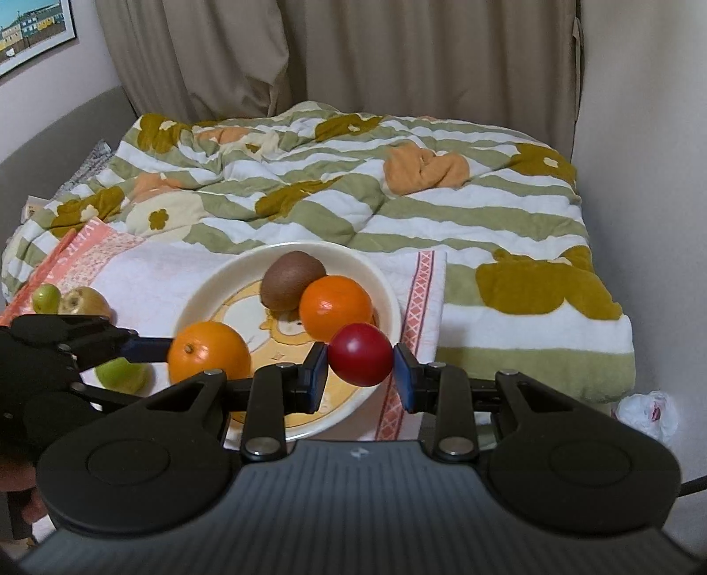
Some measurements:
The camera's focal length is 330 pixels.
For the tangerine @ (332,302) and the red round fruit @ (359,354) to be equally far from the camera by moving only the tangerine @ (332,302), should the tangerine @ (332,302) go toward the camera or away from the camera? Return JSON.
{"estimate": "toward the camera"}
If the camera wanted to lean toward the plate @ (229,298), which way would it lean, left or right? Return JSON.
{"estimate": "left"}
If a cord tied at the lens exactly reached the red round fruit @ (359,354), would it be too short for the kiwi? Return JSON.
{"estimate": "yes"}
